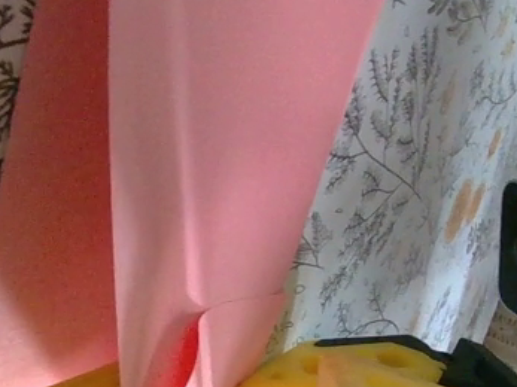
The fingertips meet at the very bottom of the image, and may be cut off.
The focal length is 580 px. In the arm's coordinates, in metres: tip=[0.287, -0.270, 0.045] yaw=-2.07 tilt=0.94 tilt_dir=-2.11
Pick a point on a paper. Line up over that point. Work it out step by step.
Paper: pixel (239, 43)
Going straight down, the gripper lands at: (136, 328)
Gap right in the image ≈ 0.038 m
Gap up in the image ≈ 0.043 m
Image right, in the arm's axes = (cos(yaw), sin(yaw)) = (cos(-2.07), sin(-2.07)) = (-0.479, -0.878)
Image up, in the arm's axes = (-sin(yaw), cos(yaw)) = (0.878, -0.479)
Move = gap right · image right + gap up · image up = 0.038 · (-0.479, -0.878) + 0.043 · (0.878, -0.479) = (0.020, -0.054) m
New position = tip + move = (0.287, -0.270) + (0.020, -0.054) = (0.307, -0.324) m
Length of the move = √(0.020² + (-0.054)²) = 0.058 m
Already lined up (within 0.02 m)? 0.058 ≥ 0.02, so no
